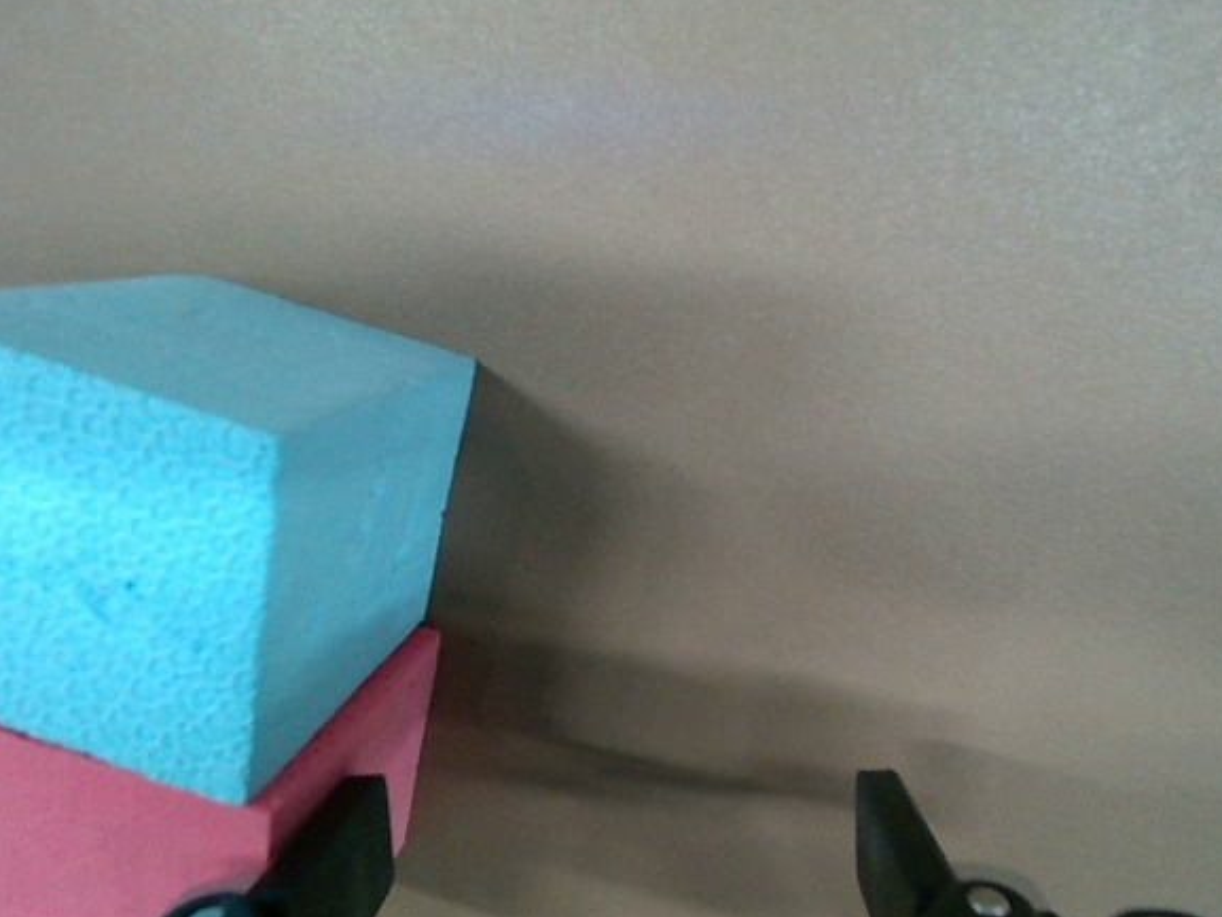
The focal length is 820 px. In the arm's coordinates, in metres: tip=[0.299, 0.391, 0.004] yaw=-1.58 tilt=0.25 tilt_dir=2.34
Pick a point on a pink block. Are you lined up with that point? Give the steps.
Pink block: pixel (102, 846)
Where the gripper would land: (636, 752)
Gap right in the image ≈ -0.067 m
Gap up in the image ≈ 0.018 m, after correcting for the viewing angle (in raw pixels, the point is below the landing spot)
Image right, in the arm's axes = (cos(yaw), sin(yaw)) = (cos(-1.58), sin(-1.58)) = (-0.009, -1.000)
Image up, in the arm's axes = (-sin(yaw), cos(yaw)) = (1.000, -0.009)
Move = gap right · image right + gap up · image up = -0.067 · (-0.009, -1.000) + 0.018 · (1.000, -0.009) = (0.019, 0.067) m
Goal = tip + move = (0.299, 0.391) + (0.019, 0.067) = (0.318, 0.458) m
Distance to move = √(0.019² + 0.067²) = 0.070 m
Lined up (within 0.02 m)? 0.070 ≥ 0.02, so no
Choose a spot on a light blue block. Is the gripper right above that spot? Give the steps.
Light blue block: pixel (223, 454)
Where the gripper would land: (636, 752)
Gap right in the image ≈ -0.036 m
Gap up in the image ≈ 0.080 m
Image right, in the arm's axes = (cos(yaw), sin(yaw)) = (cos(-1.58), sin(-1.58)) = (-0.009, -1.000)
Image up, in the arm's axes = (-sin(yaw), cos(yaw)) = (1.000, -0.009)
Move = gap right · image right + gap up · image up = -0.036 · (-0.009, -1.000) + 0.080 · (1.000, -0.009) = (0.080, 0.035) m
Goal = tip + move = (0.299, 0.391) + (0.080, 0.035) = (0.379, 0.426) m
Distance to move = √(0.080² + 0.035²) = 0.087 m
Lined up (within 0.02 m)? 0.087 ≥ 0.02, so no
